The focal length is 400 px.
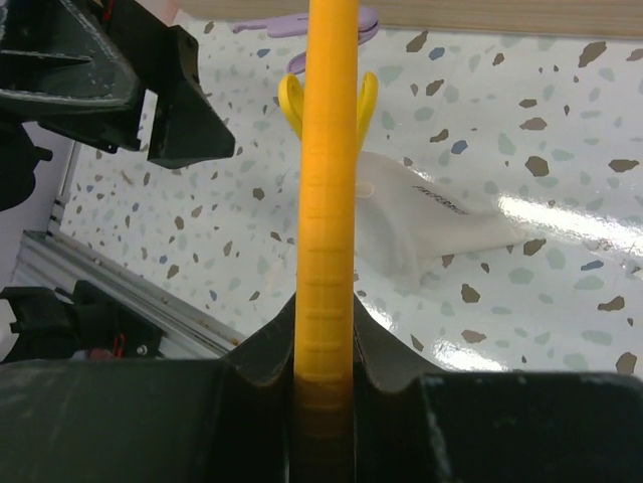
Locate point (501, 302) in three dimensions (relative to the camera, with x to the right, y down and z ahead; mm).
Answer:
(155, 49, 354)

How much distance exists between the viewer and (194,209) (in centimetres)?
53.1

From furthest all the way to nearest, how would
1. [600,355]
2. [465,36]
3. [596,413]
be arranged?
[465,36] → [600,355] → [596,413]

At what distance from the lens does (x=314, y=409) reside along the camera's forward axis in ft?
0.240

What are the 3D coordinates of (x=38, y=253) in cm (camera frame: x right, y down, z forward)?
(-51.5, 1.0, 69.1)

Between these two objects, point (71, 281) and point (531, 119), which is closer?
point (531, 119)

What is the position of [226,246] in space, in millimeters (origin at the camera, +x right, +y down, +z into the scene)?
(-131, -2, 502)

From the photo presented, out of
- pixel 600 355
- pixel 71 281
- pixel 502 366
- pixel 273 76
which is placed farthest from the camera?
pixel 71 281

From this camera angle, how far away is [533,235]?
0.345 m

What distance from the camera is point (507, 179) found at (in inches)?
14.09

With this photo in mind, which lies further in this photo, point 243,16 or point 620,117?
point 243,16

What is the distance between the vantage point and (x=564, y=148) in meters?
0.339

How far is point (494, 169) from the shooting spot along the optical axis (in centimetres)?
36.3

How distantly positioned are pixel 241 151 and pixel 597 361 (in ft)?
1.420

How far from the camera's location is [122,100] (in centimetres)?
17.7

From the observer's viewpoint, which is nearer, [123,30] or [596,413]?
[596,413]

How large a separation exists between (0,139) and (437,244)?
0.362 meters

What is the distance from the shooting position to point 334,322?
0.072m

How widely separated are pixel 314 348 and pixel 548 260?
329 millimetres

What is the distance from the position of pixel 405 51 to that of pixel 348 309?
1.331 ft

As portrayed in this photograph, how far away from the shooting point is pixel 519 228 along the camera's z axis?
1.151ft

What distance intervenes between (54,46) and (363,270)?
30.6cm

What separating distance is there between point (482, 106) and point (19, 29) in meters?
0.349
